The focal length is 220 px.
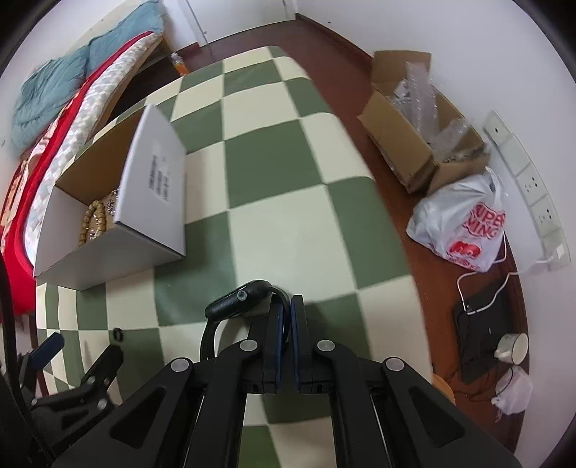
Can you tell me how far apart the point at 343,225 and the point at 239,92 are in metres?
0.21

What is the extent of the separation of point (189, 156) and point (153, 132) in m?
0.06

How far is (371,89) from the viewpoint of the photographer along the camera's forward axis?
0.79m

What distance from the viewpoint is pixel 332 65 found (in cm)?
89.0

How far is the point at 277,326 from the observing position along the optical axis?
91 millimetres

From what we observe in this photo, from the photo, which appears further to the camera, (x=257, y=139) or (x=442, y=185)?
(x=442, y=185)

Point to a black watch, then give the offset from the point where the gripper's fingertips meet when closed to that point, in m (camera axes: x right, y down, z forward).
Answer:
[237, 301], offset (-0.025, -0.009, -0.026)

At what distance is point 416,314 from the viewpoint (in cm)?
12.2

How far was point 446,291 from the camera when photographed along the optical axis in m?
0.50

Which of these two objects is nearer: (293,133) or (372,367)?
(372,367)

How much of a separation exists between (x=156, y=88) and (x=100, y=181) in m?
1.68

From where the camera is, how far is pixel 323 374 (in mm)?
66

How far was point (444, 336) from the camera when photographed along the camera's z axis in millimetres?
467

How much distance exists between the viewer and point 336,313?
5.19 inches

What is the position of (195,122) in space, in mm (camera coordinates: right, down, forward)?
(-105, -141, 213)

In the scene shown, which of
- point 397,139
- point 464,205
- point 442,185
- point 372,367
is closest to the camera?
point 372,367

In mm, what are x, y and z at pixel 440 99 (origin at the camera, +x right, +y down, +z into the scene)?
(498, -469, 470)
